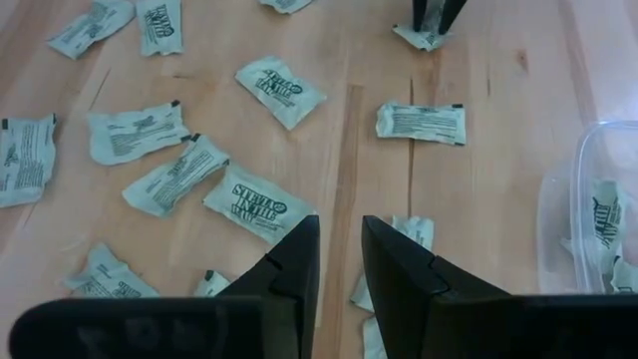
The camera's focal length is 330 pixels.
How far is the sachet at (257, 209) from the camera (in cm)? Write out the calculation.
True size: about 3.1 cm
Endpoints: (246, 229), (274, 182)
Size in pixels = sqrt((274 - 246)^2 + (229 - 182)^2) = 55 px
Depth = focal length * true size / size in pixels = 330 * 3.1 / 55 = 18.6 cm
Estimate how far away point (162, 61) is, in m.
0.23
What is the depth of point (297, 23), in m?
0.24
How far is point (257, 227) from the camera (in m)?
0.18
